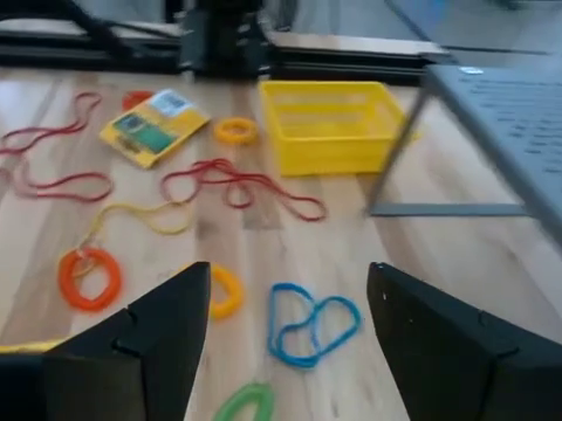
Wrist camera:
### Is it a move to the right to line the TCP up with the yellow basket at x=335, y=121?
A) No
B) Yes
B) Yes

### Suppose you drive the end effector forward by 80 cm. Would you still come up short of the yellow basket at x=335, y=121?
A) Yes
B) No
B) No

